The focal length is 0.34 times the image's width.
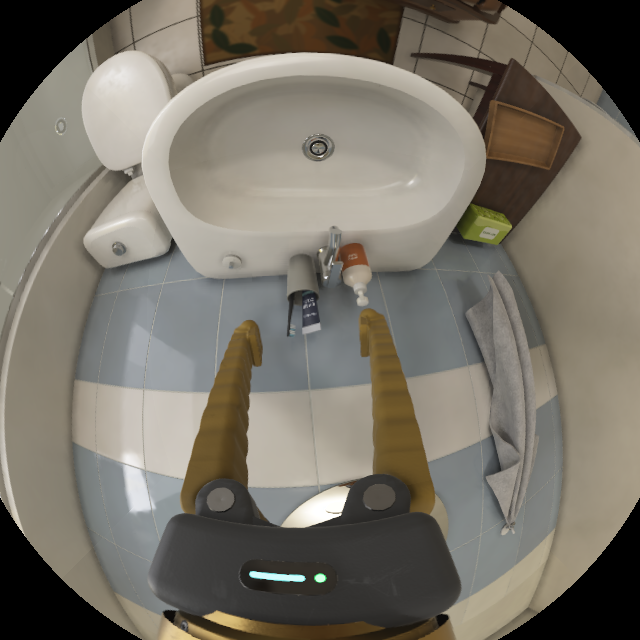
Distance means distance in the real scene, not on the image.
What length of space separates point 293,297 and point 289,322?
60mm

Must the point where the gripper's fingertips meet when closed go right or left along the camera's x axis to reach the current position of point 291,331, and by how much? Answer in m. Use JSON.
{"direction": "left", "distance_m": 0.044}

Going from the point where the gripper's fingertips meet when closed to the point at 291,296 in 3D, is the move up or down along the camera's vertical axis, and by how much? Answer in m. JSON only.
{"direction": "up", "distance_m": 0.063}

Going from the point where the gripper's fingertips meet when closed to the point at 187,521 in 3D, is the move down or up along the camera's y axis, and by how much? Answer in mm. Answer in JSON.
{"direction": "down", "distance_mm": 35}

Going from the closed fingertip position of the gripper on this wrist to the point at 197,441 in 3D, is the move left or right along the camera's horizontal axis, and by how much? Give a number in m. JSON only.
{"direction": "left", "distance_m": 0.040}

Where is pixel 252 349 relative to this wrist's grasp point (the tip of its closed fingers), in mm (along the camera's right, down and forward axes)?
(-51, 13, -37)

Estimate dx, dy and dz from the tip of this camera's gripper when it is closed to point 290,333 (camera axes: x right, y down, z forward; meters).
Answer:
(-0.046, 0.012, 0.190)

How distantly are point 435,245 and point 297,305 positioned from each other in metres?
0.37

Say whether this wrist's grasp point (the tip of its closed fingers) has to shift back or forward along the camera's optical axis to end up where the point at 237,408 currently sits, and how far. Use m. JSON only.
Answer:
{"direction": "back", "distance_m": 0.130}

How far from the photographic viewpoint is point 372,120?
0.29 metres

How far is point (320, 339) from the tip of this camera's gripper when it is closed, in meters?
0.25

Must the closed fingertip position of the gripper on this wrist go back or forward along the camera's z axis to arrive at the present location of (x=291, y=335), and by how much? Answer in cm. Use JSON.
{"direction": "forward", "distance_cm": 18.7}

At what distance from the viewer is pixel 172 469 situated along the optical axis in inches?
12.84

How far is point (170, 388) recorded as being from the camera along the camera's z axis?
1.325ft

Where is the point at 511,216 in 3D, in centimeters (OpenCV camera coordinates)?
(70.8, -38.3, 53.2)

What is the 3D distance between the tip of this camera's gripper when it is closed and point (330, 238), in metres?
0.21

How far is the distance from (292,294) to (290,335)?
0.09m

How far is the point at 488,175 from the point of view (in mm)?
406

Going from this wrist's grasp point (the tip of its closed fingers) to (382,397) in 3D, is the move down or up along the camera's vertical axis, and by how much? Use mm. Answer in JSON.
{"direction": "down", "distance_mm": 22}

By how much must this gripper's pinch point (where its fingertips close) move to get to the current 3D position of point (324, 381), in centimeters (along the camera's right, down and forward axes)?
(2.0, 11.2, 20.8)
